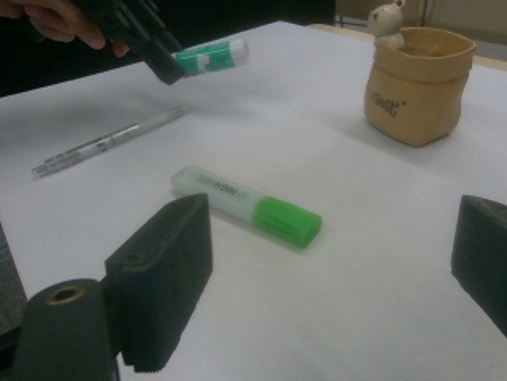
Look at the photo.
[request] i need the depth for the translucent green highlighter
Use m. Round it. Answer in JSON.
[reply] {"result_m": 0.22}
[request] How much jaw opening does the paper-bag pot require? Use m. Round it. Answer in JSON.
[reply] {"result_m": 0.07}
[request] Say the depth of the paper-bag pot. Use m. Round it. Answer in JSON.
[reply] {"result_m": 0.26}
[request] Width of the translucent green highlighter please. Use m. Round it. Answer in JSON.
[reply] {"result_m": 0.02}
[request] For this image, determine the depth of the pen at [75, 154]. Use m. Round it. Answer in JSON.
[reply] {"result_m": 0.30}
